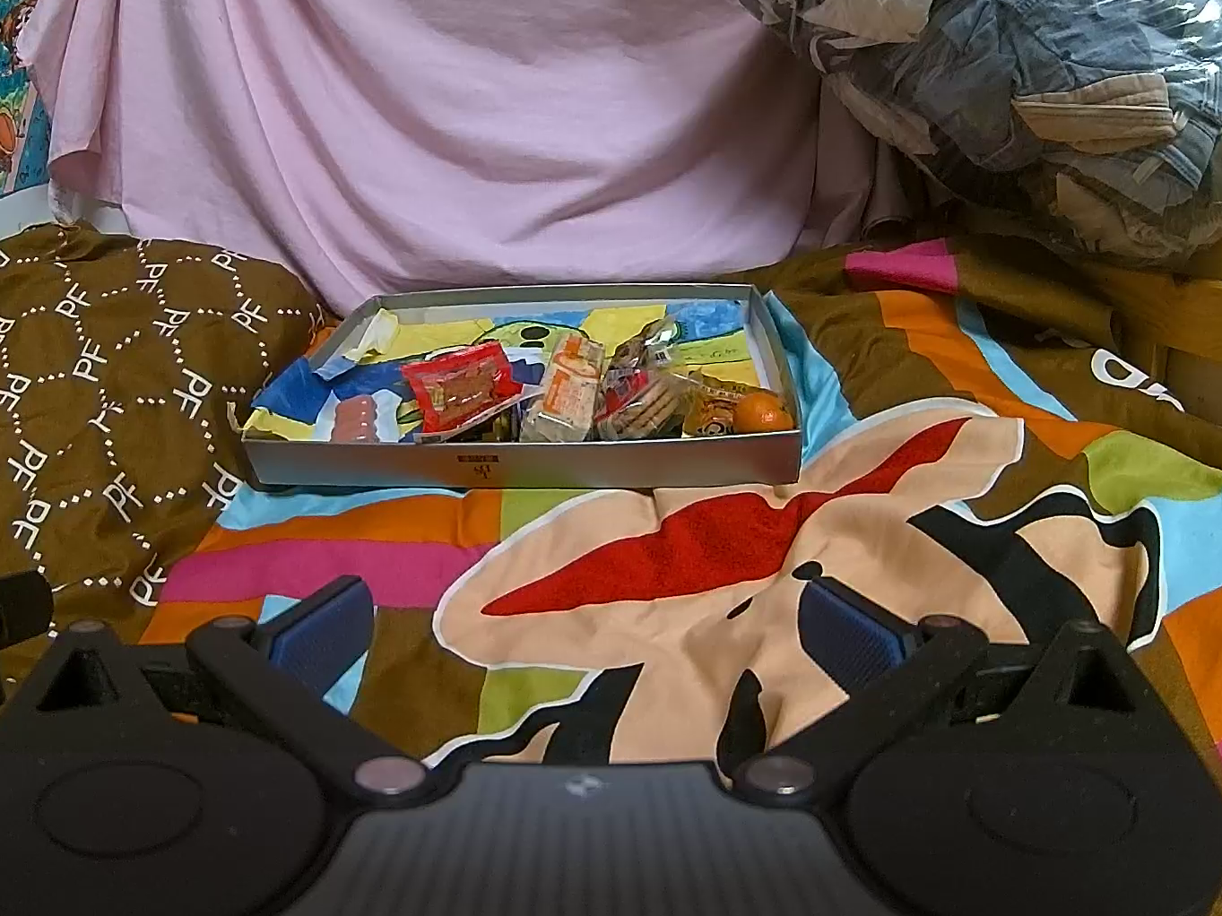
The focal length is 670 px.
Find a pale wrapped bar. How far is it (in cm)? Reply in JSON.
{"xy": [568, 397], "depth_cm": 39.3}
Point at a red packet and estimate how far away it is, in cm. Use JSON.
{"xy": [459, 383], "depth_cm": 45.2}
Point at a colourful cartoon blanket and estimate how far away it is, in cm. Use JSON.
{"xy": [760, 562], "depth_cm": 32.5}
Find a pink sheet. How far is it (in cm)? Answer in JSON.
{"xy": [420, 67], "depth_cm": 59.3}
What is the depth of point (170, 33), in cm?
52.5
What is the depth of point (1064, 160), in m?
0.351
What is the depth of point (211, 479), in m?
0.399
